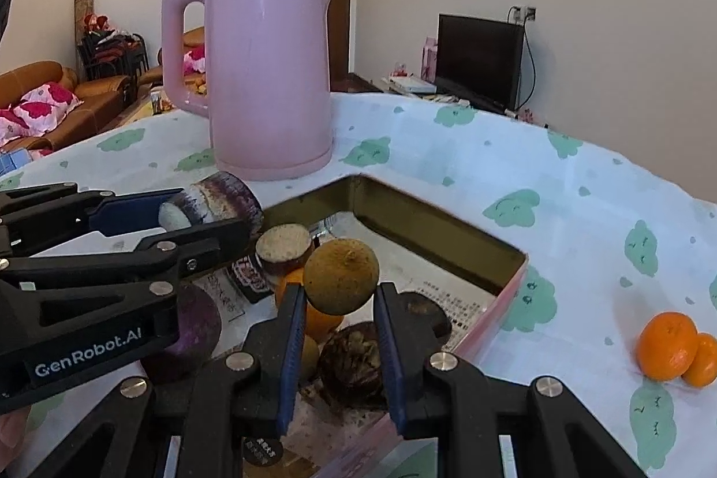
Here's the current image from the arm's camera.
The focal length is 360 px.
(1) A rope from the camera is just long enough to reach the pink kettle. Would it reach the brownish round fruit at (340, 272) too?
Solution: Yes
(2) Which of the brownish round fruit at (340, 272) or the pink kettle could the wrist camera touch with a longer straight move?
Solution: The pink kettle
(3) Sweeping upward from the bottom border of the picture, would the brownish round fruit at (340, 272) be reached after the pink kettle?
Solution: No
